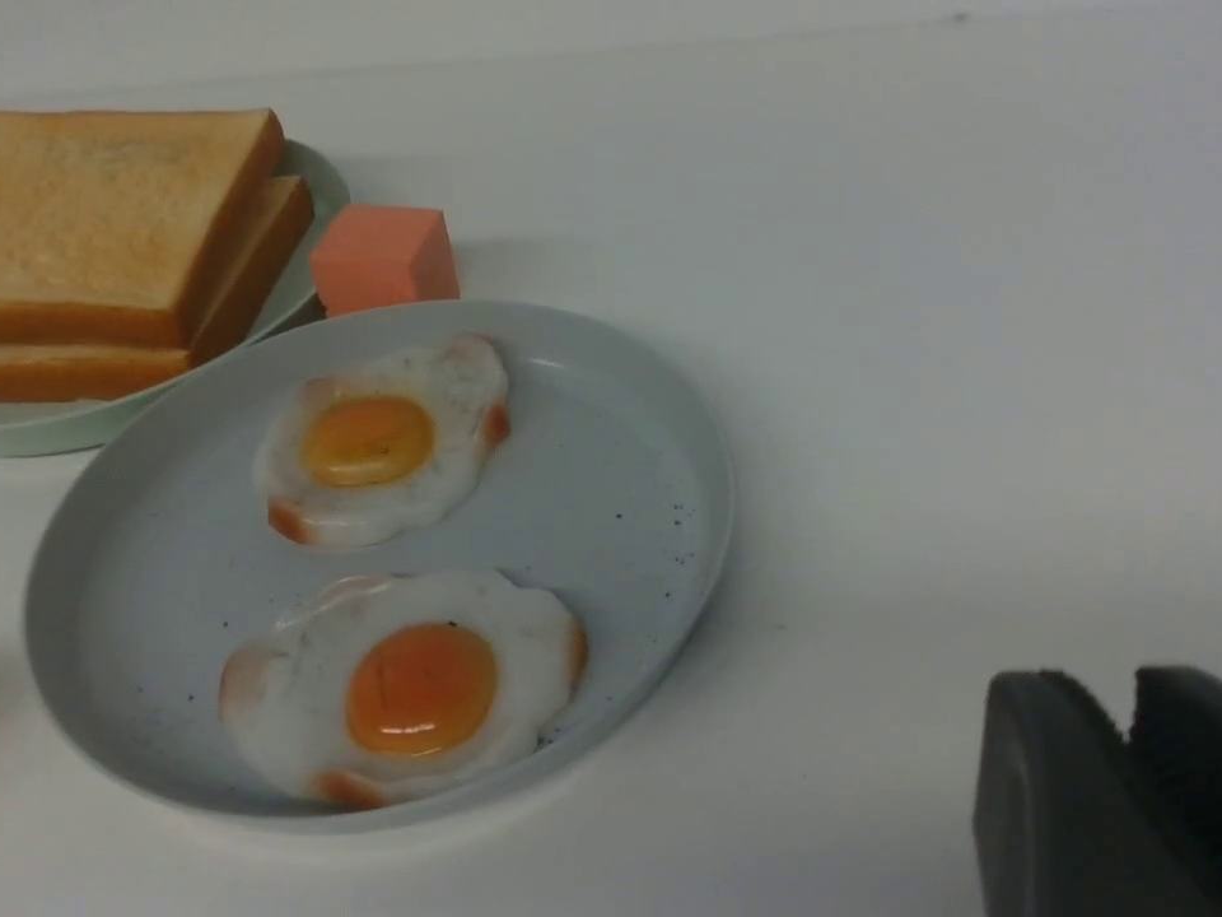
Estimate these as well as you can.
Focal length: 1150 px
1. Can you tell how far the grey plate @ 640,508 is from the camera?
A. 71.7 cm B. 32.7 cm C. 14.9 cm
B. 32.7 cm
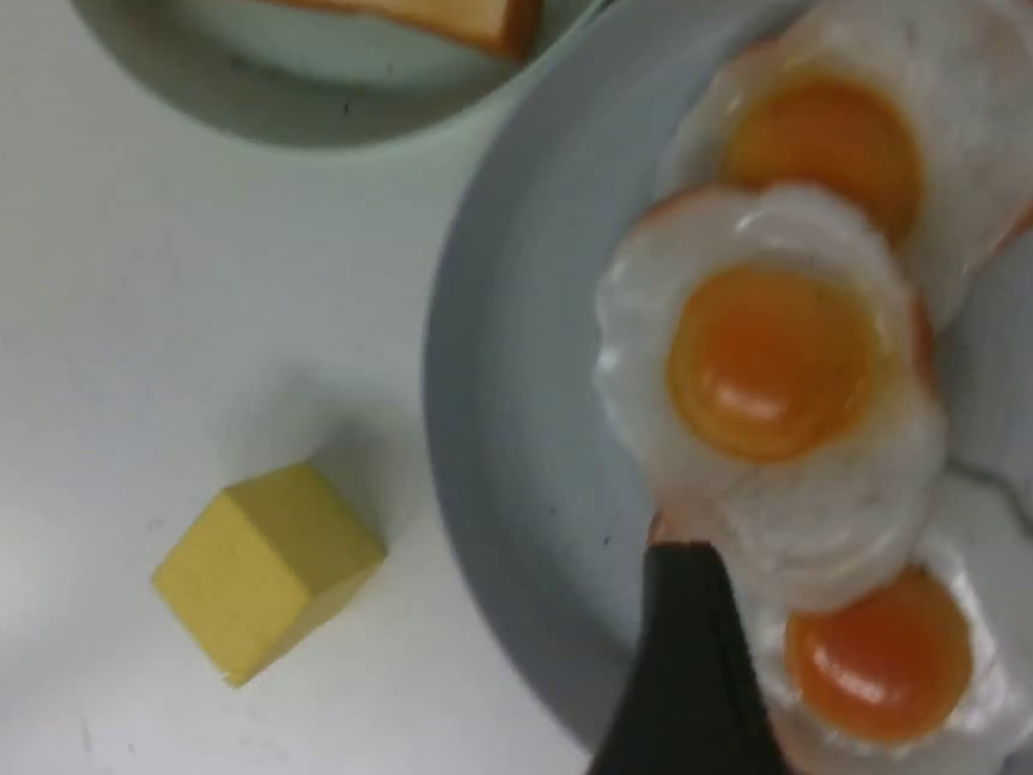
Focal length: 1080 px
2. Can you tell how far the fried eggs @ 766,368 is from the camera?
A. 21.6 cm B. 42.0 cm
A. 21.6 cm
